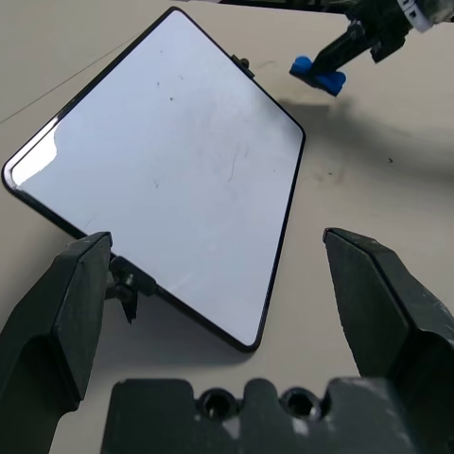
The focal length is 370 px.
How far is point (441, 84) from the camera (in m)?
0.504
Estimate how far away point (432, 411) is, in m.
0.071
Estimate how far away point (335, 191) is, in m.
0.376
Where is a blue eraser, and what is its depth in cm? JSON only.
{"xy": [332, 82], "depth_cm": 45.4}
